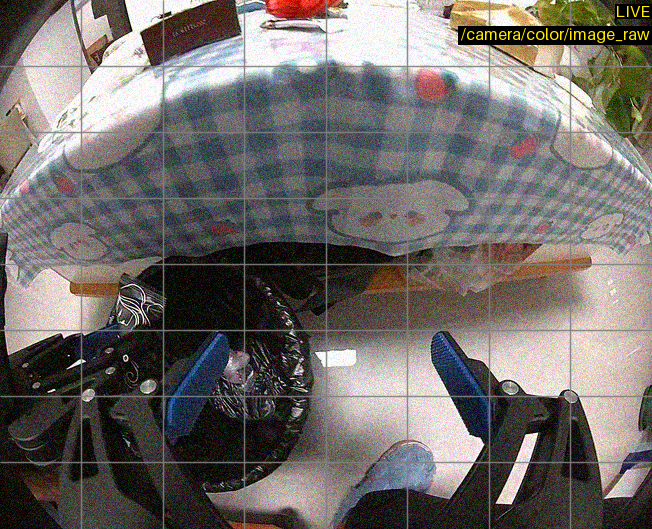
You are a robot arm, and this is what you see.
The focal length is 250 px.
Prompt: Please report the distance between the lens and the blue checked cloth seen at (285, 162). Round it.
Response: 0.14 metres

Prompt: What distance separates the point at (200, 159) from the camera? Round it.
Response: 0.12 metres

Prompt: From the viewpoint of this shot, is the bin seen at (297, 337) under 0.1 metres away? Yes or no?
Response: no

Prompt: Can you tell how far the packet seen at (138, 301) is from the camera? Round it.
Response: 0.15 metres

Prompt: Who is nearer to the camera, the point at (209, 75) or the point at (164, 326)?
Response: the point at (209, 75)

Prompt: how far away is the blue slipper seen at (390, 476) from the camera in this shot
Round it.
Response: 0.30 metres

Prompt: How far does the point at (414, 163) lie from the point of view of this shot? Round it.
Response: 0.14 metres

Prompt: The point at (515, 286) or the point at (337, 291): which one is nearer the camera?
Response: the point at (337, 291)

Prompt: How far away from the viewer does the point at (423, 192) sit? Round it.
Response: 0.16 metres

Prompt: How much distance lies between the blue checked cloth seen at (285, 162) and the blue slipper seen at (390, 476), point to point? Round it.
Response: 0.47 metres

